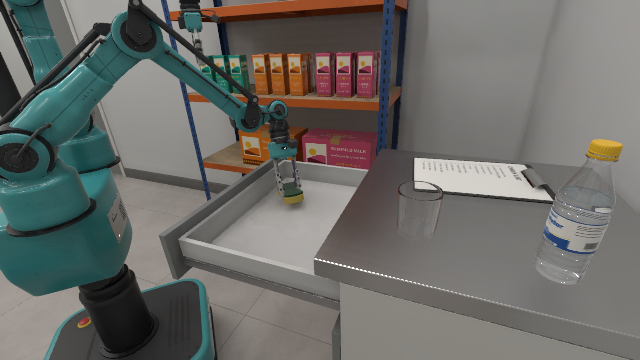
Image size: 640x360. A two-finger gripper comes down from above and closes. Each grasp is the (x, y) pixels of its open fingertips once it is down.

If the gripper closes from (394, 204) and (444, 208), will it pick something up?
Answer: Yes

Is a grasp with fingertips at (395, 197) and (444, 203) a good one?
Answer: Yes

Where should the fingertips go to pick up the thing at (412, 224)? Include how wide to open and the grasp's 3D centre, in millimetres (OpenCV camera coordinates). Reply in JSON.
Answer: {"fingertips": [[394, 201], [444, 208]], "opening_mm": 90, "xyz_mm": [186, 46, 560]}

